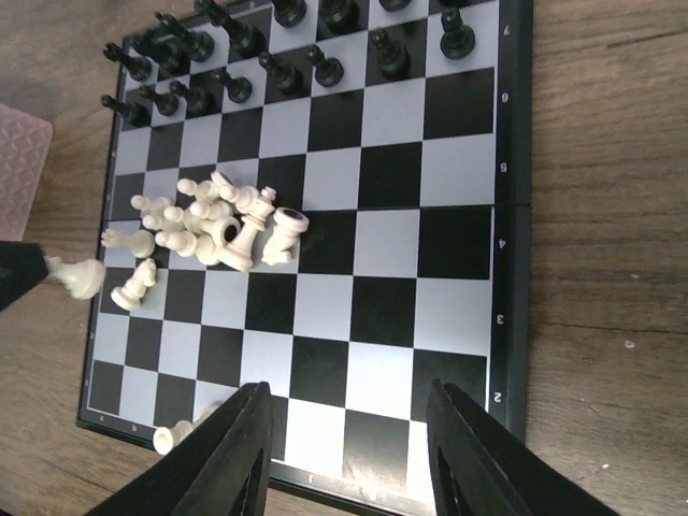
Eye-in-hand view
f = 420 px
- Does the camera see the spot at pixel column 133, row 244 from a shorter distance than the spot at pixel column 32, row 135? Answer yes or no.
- yes
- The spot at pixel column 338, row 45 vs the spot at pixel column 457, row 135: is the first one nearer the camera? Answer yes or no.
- no
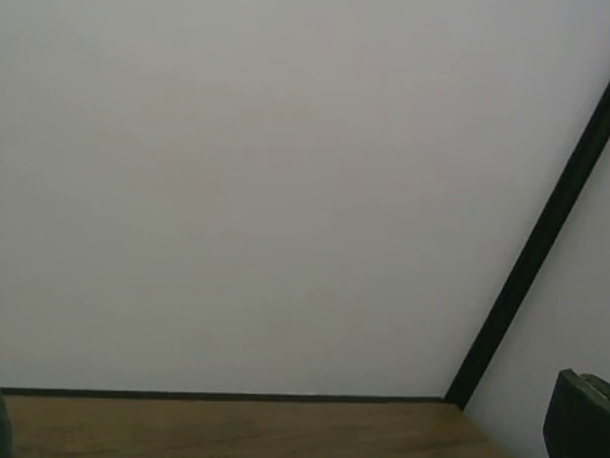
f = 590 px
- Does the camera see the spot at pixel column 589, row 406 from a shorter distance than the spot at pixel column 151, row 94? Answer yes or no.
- yes
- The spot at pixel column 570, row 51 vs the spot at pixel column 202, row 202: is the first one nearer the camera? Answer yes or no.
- no
